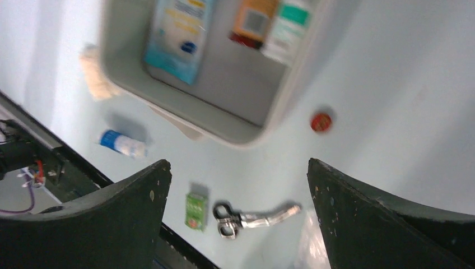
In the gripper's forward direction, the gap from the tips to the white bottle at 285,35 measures 6.2 in.
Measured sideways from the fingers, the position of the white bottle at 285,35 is 1.9 in right.
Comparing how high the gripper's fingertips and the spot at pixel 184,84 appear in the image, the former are lower.
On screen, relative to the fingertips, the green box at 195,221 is lower.
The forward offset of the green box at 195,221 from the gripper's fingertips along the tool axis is 2.4 in.
